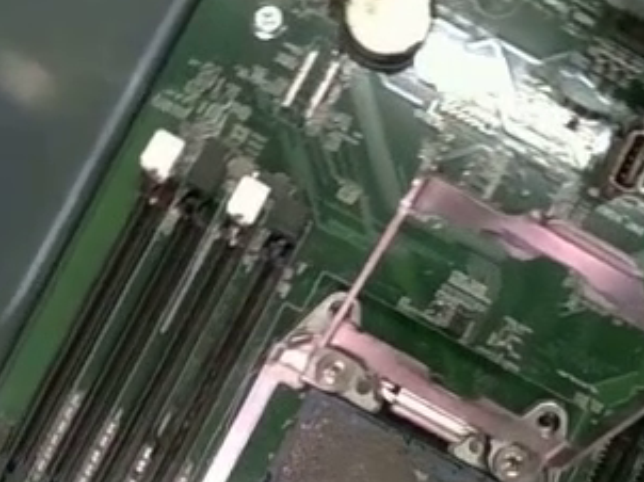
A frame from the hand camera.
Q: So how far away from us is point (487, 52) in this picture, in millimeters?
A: 205 mm
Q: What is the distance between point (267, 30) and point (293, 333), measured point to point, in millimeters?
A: 71 mm
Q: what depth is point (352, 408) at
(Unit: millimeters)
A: 194 mm
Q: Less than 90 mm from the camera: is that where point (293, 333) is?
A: no
